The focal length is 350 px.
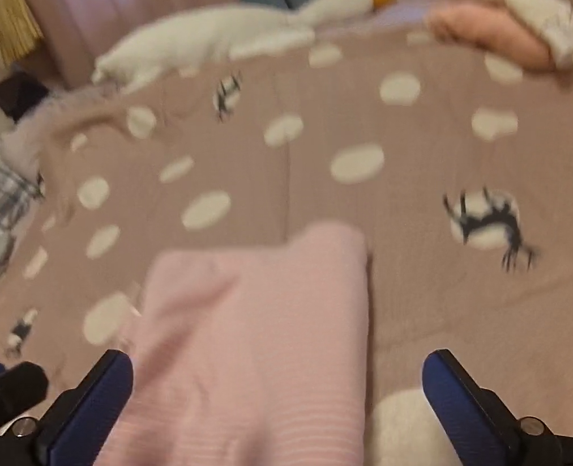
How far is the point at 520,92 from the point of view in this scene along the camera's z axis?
1.376 feet

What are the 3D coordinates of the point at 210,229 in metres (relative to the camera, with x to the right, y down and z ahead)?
(-0.093, -0.004, 0.422)

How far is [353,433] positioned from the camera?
0.161 meters

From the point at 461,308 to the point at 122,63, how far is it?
88.0cm

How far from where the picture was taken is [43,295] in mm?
455

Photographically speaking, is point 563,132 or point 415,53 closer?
point 563,132

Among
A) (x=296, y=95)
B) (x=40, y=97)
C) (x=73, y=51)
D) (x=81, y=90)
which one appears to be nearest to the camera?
(x=296, y=95)

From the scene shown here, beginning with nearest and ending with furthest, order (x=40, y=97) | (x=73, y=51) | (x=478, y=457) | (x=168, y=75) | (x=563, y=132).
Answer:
(x=478, y=457) < (x=563, y=132) < (x=168, y=75) < (x=40, y=97) < (x=73, y=51)

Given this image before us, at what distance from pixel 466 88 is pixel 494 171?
0.219 m

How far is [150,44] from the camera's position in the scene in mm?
728

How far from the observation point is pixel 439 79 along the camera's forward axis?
491 millimetres

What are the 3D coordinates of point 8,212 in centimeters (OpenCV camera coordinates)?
(-84.5, -7.7, 81.9)

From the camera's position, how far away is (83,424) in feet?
0.231

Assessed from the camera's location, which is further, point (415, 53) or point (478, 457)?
point (415, 53)

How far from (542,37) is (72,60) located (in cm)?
189.3

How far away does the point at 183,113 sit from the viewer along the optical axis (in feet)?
2.232

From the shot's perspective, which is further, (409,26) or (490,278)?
(409,26)

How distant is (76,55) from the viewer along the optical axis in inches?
54.05

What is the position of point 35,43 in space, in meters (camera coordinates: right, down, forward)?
(-1.185, -0.928, 1.170)

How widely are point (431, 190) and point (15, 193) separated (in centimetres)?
115.3

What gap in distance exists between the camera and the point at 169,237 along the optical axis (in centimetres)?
44.3

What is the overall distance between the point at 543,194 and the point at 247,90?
1.769ft

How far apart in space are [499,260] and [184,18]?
2.881ft
